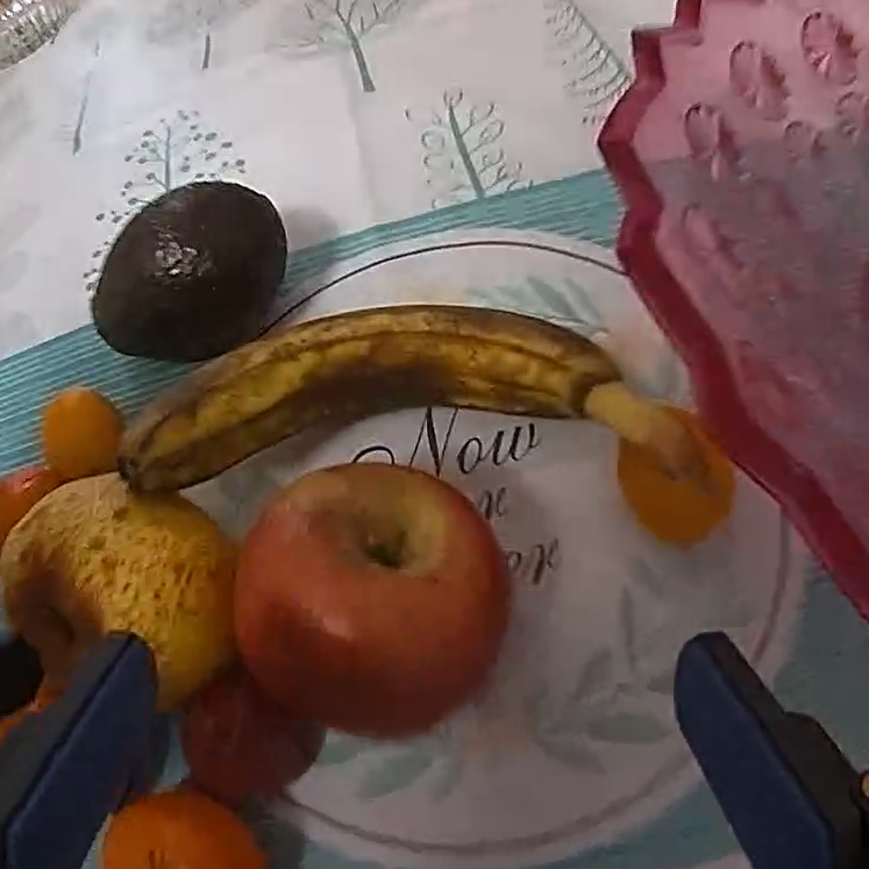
If I put my fingers on the right side of the red apple at (370, 598), from the camera's view, are they between the red apple at (370, 598) and the orange at (183, 866)?
Answer:
no
To pass between the red apple at (370, 598) and the orange at (183, 866) without going around either, which side of the red apple at (370, 598) should the fingers skim past, left or right?
Answer:
left
